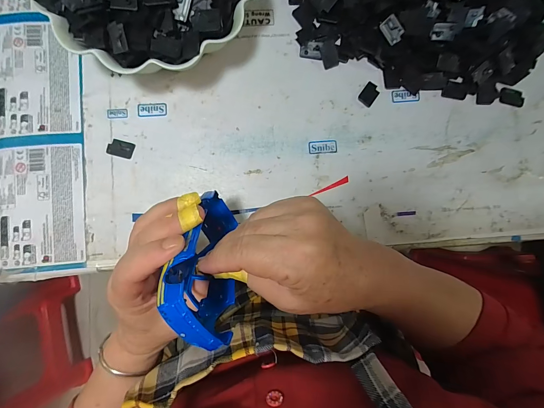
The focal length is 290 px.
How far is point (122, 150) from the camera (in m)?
0.322
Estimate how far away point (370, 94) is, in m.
0.334
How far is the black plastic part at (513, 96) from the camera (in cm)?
34.3
